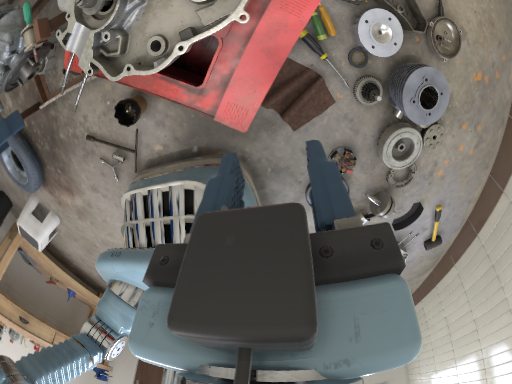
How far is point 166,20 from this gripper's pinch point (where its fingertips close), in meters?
0.26

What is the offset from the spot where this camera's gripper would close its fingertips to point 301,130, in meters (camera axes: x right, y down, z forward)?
(0.113, -0.148, 0.415)

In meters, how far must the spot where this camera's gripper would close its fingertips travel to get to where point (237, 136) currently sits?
0.47

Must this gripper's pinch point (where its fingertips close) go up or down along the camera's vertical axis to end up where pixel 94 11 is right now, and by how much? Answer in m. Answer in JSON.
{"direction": "up", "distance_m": 0.222}

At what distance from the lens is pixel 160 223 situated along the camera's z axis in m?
0.51

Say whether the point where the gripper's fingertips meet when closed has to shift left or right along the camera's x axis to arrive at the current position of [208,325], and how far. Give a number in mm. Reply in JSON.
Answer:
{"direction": "left", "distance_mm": 22}

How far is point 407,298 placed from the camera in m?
0.05

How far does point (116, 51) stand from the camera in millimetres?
228

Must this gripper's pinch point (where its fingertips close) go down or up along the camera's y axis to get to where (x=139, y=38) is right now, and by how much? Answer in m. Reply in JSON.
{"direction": "up", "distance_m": 0.203}

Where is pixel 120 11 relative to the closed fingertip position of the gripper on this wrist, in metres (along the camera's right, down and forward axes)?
(-0.197, -0.223, 0.021)

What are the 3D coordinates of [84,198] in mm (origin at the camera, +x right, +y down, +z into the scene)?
(-846, 32, 829)

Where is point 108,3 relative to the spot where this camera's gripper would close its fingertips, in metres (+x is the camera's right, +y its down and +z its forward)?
(-0.227, -0.252, 0.017)

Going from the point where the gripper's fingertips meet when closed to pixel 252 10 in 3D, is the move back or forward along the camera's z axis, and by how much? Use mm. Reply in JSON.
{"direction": "forward", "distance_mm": 82}

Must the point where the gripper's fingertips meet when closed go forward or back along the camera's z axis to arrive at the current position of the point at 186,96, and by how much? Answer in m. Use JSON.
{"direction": "forward", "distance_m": 0.181}

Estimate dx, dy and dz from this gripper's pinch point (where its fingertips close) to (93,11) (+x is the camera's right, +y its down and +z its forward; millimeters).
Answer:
(-233, -223, 1)

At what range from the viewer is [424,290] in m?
1.21

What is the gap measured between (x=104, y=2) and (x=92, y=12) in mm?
22

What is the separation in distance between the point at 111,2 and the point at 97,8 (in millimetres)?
40

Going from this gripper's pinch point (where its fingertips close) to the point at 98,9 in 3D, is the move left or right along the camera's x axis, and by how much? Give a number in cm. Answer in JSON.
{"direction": "left", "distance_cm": 22.3}
